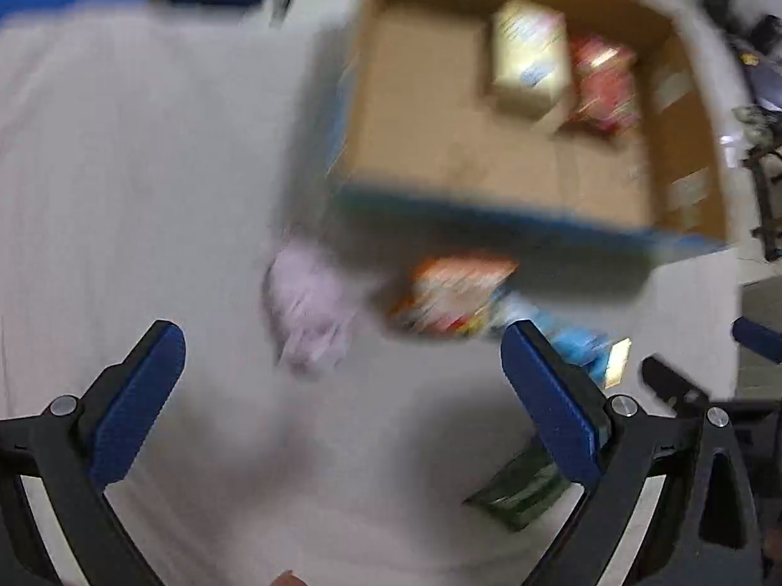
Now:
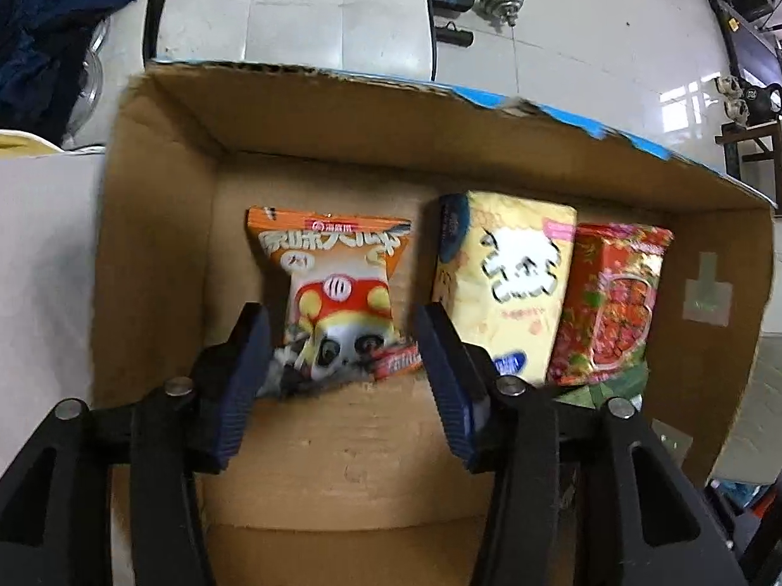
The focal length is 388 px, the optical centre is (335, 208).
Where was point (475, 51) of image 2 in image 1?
hidden
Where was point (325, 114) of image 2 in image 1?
out of view
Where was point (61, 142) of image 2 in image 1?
hidden
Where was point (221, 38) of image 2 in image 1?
hidden
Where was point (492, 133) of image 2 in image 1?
out of view
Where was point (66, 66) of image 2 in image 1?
hidden
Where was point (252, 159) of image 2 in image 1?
[404, 7]
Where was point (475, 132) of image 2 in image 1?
out of view
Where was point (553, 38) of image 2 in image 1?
hidden
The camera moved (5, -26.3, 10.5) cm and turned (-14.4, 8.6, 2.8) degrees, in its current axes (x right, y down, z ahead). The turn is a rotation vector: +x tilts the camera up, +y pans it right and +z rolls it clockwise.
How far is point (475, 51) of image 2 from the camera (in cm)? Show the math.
In image 1: hidden, so can't triangulate
Depth by eye ≈ 93.2 cm
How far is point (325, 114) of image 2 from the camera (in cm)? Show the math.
In image 1: out of view, so can't triangulate
Depth by eye ≈ 12.3 cm
